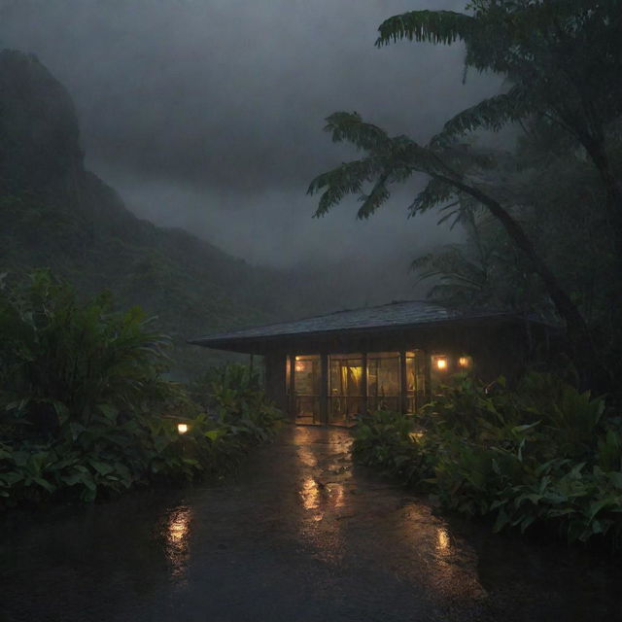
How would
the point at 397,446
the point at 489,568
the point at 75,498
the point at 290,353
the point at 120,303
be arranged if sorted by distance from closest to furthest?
the point at 489,568 → the point at 75,498 → the point at 397,446 → the point at 290,353 → the point at 120,303

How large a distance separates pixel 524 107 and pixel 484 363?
250 inches

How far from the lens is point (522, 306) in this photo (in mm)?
10914

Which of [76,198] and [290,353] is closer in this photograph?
[290,353]

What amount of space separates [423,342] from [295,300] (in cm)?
5853

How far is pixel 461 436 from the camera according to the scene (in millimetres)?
6848

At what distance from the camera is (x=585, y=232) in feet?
32.4

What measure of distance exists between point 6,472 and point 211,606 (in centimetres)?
367

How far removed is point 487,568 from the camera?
3.70 meters

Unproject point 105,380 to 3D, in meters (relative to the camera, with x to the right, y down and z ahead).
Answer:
(-2.51, 0.85, 6.34)

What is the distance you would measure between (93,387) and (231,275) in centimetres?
6010

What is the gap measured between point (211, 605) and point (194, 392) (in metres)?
13.0

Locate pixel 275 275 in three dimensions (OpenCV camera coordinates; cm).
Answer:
(-506, -506, 7394)

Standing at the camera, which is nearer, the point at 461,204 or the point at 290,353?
the point at 461,204

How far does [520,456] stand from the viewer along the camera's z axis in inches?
199

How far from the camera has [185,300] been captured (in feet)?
131

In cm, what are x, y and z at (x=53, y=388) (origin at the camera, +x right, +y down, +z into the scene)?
(-314, 94, 634)

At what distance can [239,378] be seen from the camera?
15523 millimetres

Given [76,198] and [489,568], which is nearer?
[489,568]

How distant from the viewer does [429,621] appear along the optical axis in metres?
2.79

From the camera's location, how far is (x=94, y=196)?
5294cm

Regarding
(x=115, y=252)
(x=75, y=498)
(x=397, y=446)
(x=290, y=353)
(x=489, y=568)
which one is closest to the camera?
(x=489, y=568)

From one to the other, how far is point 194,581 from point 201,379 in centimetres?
1468
